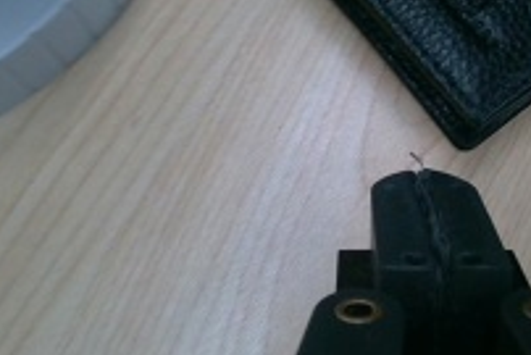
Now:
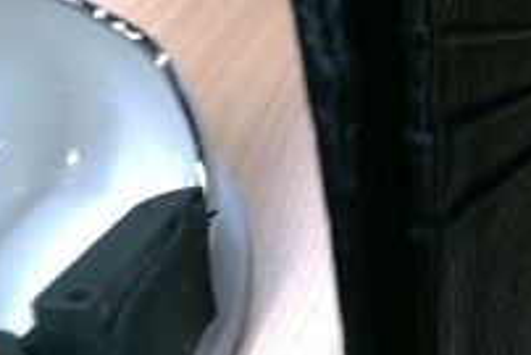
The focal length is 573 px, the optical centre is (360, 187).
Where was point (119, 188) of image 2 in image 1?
out of view
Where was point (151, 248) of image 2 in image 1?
on the gripper
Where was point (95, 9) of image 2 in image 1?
out of view
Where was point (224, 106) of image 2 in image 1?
out of view
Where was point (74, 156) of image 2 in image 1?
out of view
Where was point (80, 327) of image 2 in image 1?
on the gripper
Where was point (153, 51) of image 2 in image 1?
out of view
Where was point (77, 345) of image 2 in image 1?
on the gripper
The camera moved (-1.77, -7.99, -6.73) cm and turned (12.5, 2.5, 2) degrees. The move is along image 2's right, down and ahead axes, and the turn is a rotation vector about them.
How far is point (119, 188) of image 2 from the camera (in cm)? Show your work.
Same point in image 1: out of view, so can't triangulate
Depth ≈ 22.9 cm
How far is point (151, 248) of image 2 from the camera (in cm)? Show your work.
Same point in image 1: it moves with the camera, so can't triangulate
Depth ≈ 7.9 cm
